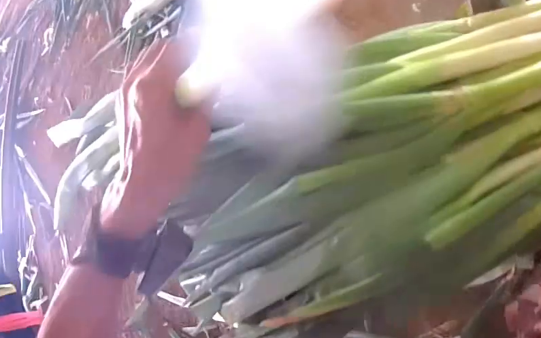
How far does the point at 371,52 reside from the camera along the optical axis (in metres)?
0.452

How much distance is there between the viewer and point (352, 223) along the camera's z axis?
0.407 metres

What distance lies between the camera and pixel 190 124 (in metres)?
0.327

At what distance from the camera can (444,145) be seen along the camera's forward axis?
38.6 cm

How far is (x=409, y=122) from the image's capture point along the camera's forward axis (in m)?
0.392

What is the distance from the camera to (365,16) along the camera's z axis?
0.830m

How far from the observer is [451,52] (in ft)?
1.268

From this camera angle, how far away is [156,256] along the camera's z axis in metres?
0.359
